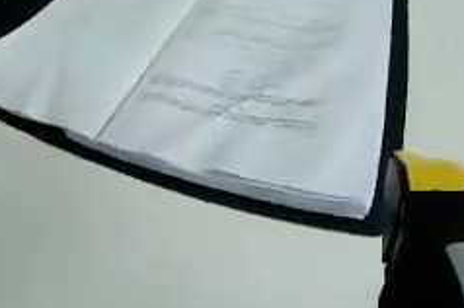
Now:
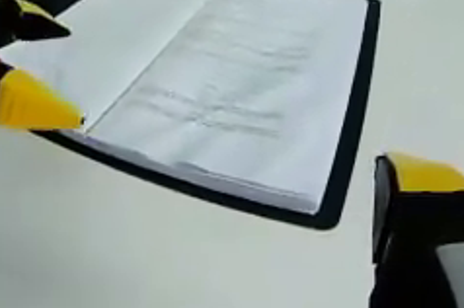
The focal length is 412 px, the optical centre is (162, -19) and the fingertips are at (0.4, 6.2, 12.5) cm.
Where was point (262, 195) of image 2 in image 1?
[305, 202]
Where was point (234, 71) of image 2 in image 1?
[260, 51]
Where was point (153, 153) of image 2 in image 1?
[176, 157]
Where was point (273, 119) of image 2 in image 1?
[312, 108]
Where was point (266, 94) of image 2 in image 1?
[300, 77]
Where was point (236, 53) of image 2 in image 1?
[260, 30]
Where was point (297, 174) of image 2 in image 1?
[346, 175]
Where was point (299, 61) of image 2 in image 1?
[331, 35]
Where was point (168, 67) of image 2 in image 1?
[183, 51]
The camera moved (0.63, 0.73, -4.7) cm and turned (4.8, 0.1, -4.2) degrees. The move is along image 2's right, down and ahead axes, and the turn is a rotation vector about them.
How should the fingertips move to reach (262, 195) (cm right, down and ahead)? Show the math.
Match in image 1: (305, 202)
Lens distortion: too large to triangulate
Depth by eye: about 23.4 cm
Right of the camera: about 6.4 cm
Down from the camera: about 13.8 cm
Offset = (right, down, depth) - fingertips = (6.4, 13.8, 23.4) - (0.4, 6.2, 12.5) = (6.0, 7.6, 10.9) cm
If I closed now, would that point be between the fingertips? no
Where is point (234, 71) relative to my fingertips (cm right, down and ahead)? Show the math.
Match in image 1: (260, 51)
Lens distortion: small
Corrected for the turn = (260, 51) rotated by (-4.8, -0.1, 4.2) degrees = (254, 94)
Parallax in y = 94 - 71 = 23 px
Pixels from centre = 94 - (-19) = 113 px
Depth = (focal length * move down - pixels from centre * move ahead) / parallax = (412 * 0.73 - 113 * (-4.7)) / 23 = (300.76 - (-531.1)) / 23 = 831.86 / 23 = 36.2 cm
Right of the camera: about 6.5 cm
Down from the camera: about 8.1 cm
Offset = (right, down, depth) - fingertips = (6.5, 8.1, 36.2) - (0.4, 6.2, 12.5) = (6.1, 1.9, 23.7) cm
If I closed now, would that point be between the fingertips? no
